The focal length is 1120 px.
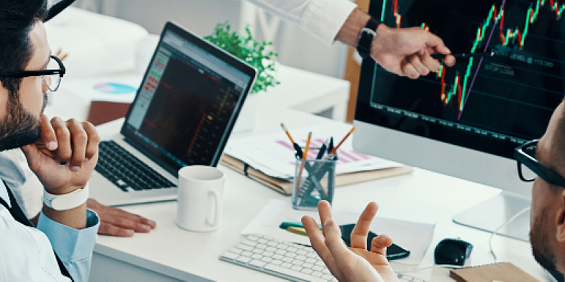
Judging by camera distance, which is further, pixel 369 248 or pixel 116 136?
pixel 116 136

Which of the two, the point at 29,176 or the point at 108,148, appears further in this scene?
the point at 108,148

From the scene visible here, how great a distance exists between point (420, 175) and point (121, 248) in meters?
0.68

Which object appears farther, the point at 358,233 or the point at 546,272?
the point at 546,272

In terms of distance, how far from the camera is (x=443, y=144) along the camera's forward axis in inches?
79.2

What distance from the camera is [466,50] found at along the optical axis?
6.43 ft

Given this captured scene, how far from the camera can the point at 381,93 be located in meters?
2.07

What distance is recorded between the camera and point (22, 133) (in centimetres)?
147

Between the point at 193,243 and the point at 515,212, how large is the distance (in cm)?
60

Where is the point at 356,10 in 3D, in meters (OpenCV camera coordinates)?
(0.15, -0.26, 2.21)

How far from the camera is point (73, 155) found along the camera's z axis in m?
1.70

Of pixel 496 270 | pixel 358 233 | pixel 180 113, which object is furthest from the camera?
pixel 180 113

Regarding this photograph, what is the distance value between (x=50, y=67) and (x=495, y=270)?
0.76m

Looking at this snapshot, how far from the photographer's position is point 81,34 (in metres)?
3.62

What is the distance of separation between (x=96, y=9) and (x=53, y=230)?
3.26 m

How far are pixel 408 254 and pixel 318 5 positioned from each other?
25.9 inches

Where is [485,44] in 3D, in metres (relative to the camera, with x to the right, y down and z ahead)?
(0.36, -0.17, 1.94)

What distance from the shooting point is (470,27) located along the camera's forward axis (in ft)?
6.39

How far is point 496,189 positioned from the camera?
2180 mm

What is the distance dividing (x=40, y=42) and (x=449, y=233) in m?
0.83

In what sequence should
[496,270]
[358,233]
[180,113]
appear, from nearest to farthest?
[358,233], [496,270], [180,113]

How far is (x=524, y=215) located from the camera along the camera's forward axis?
2034 mm

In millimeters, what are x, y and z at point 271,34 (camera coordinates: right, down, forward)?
(-40, -424, 4476)
